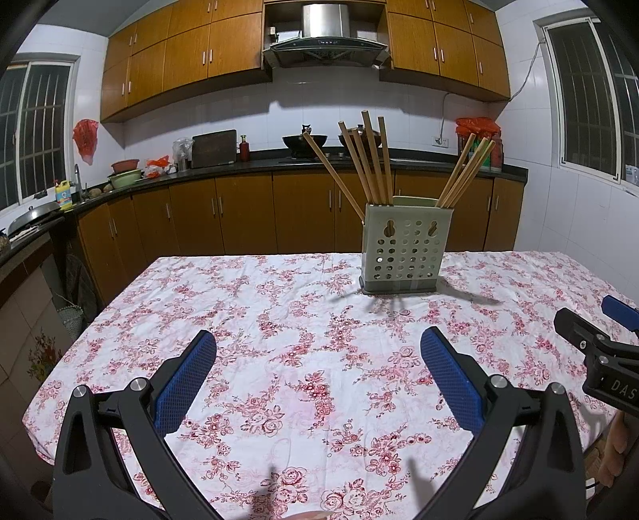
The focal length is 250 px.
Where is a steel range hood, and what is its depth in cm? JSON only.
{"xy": [347, 51], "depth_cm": 125.6}
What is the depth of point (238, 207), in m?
1.492
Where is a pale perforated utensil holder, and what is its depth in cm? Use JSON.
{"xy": [404, 239], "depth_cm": 34.0}
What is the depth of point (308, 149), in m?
1.534
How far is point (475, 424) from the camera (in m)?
0.054
